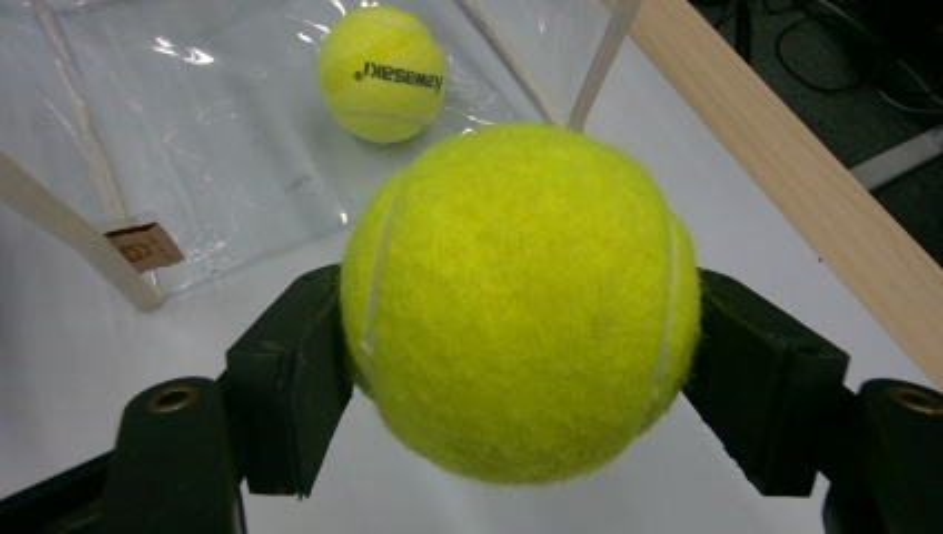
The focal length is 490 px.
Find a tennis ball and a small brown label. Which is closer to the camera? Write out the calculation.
Tennis ball: pixel (521, 290), depth ≈ 6.5 cm
Small brown label: pixel (145, 245), depth ≈ 18.8 cm
Depths: 6.5 < 18.8
Closer: tennis ball
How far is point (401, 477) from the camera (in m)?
0.209
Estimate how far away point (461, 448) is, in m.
0.070
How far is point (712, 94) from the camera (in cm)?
35.7
